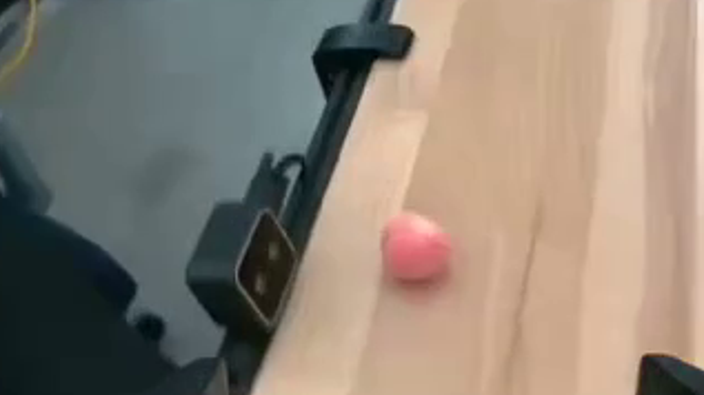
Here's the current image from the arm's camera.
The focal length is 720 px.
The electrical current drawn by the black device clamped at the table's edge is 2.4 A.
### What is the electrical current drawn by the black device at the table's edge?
2.4 A

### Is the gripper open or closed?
The gripper appears to be open.

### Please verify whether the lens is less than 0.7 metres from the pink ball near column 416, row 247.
yes

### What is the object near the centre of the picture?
A small pink ball

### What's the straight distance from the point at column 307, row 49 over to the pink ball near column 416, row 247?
approx. 1.582 metres

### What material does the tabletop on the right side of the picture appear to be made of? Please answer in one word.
Wood

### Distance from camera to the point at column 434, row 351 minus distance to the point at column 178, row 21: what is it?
approx. -1.758 metres

